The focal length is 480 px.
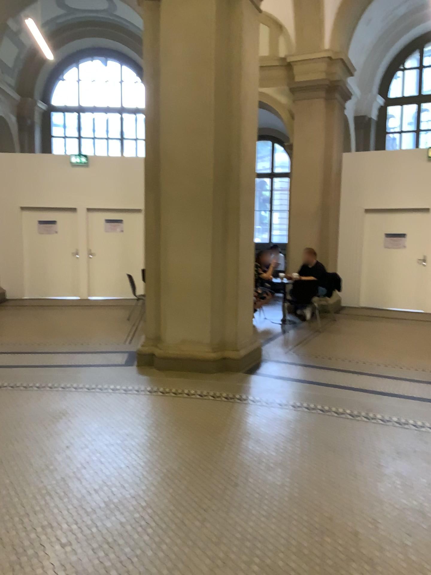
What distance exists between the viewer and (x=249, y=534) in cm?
243

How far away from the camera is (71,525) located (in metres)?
2.47

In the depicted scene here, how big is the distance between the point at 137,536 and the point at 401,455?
6.25 feet

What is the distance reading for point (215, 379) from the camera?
4.93 m

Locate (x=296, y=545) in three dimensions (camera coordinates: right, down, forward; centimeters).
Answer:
(39, 127, 234)

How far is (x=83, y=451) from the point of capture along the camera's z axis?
3295 millimetres

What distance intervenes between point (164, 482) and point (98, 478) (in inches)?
16.0

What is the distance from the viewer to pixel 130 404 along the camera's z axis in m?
4.18

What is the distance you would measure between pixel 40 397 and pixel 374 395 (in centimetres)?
308

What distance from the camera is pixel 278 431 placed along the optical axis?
3.68 meters

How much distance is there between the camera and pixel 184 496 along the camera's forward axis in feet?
9.07

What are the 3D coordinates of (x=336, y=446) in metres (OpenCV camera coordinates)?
(0.86, 1.15, 3.43)

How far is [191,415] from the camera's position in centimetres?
395

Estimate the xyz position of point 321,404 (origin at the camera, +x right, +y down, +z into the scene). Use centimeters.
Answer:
(93, 105, 427)

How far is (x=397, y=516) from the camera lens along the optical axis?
2594mm
